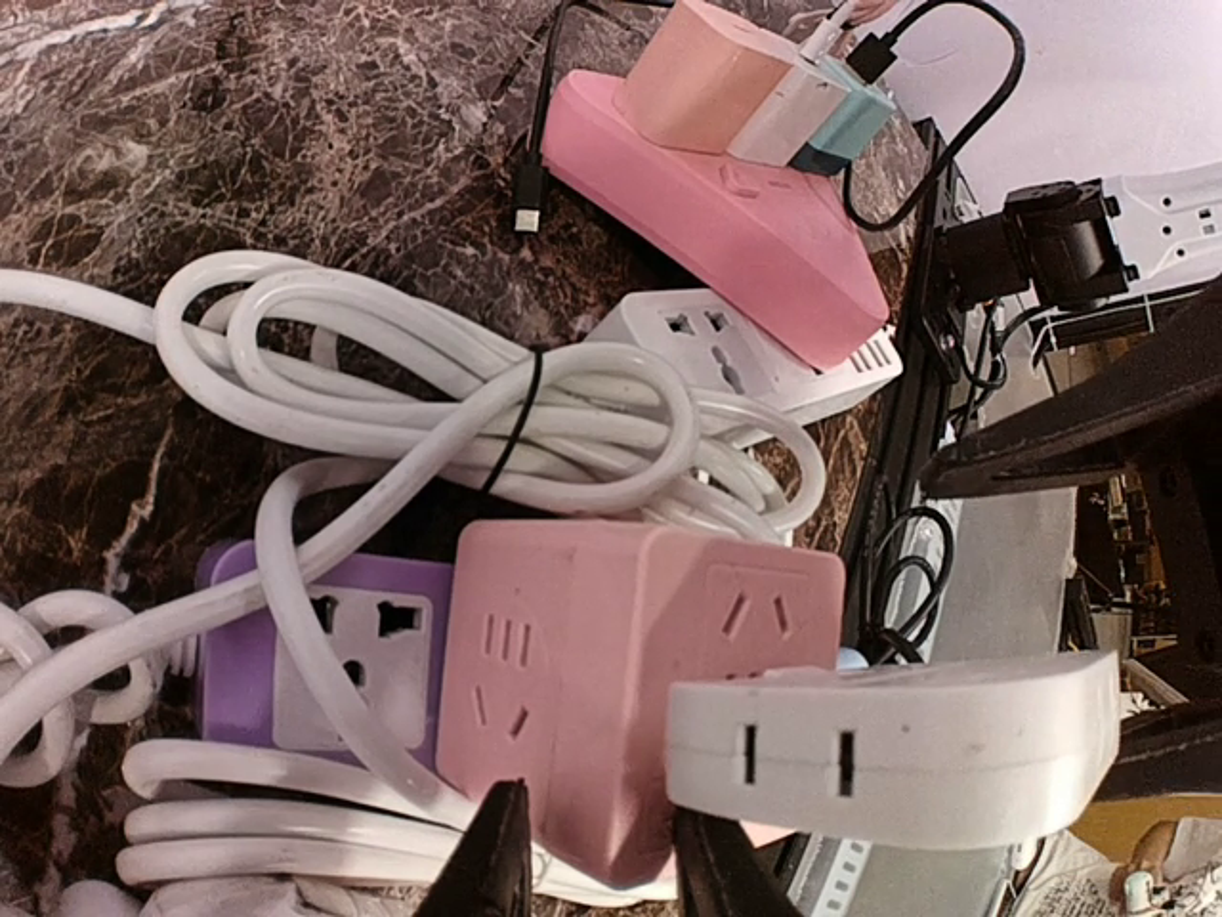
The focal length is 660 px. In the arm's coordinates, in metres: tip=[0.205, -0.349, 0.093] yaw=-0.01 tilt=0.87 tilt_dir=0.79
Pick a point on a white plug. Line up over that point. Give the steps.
White plug: at (694, 329)
Where the gripper would land: (610, 808)
Offset right in the image ~ 0.078 m
Offset up in the image ~ 0.109 m
Image right, in the arm's axes = (cos(yaw), sin(yaw)) = (cos(-0.01), sin(-0.01)) = (1.000, -0.010)
Image up, in the arm's axes = (-sin(yaw), cos(yaw)) = (0.010, 1.000)
Move = offset right * image right + offset up * image up = 0.078 * (1.000, -0.010) + 0.109 * (0.010, 1.000) = (0.079, 0.108) m
New position = tip + move = (0.205, -0.349) + (0.079, 0.108) = (0.284, -0.241) m
Distance to move = sqrt(0.079**2 + 0.108**2) = 0.134 m
Lined up before the move (within 0.02 m)? 0.134 >= 0.02, so no
